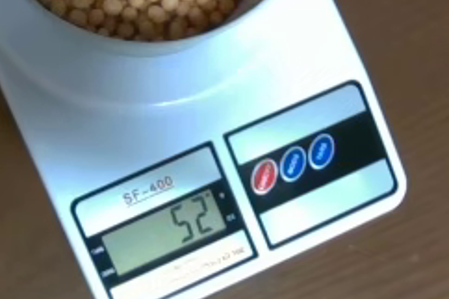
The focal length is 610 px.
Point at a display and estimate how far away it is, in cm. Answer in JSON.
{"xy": [182, 223], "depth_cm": 26.3}
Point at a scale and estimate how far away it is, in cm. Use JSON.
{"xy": [212, 149], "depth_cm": 26.4}
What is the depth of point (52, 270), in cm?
27.5
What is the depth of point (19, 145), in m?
0.277
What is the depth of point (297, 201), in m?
0.269
